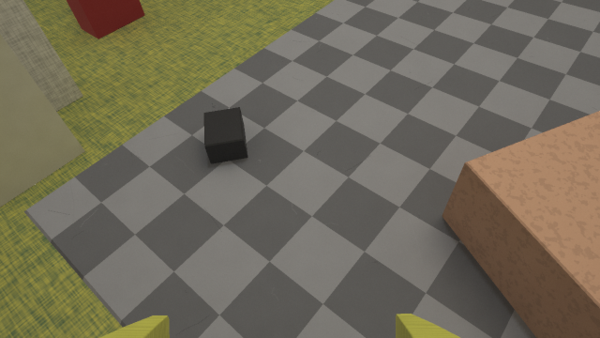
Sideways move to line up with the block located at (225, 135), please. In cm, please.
left 5.0cm
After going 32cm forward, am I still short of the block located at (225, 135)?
no
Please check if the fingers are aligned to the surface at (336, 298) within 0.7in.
no
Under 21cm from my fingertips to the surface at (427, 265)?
yes
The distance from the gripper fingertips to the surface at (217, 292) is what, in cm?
9.7cm
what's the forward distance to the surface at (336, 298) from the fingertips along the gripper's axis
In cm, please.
8.1cm
